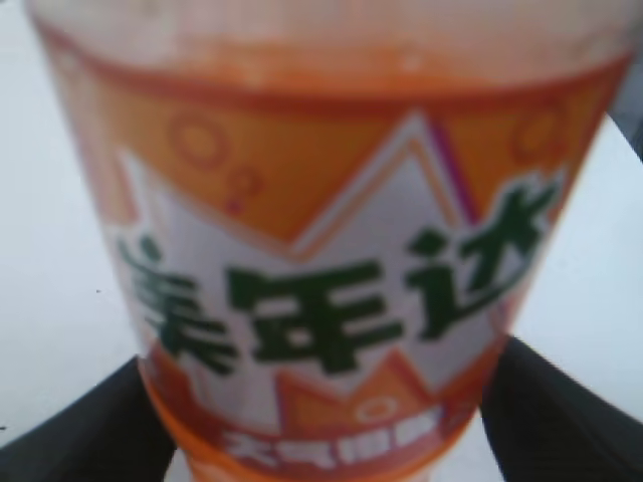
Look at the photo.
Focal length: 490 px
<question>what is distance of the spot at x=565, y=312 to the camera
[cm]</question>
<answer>21.8 cm</answer>
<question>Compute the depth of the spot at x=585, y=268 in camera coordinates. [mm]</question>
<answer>240 mm</answer>
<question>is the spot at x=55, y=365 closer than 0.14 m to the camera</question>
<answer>no</answer>
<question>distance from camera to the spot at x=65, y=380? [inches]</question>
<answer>7.0 in</answer>
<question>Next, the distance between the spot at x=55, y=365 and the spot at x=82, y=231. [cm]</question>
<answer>7.4 cm</answer>
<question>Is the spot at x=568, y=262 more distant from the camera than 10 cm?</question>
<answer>yes</answer>
